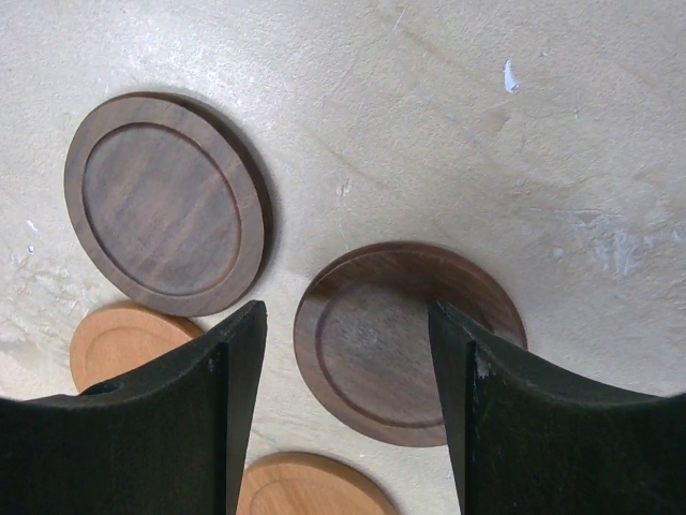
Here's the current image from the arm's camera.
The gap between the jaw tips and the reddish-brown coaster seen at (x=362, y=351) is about 1.0 inches.
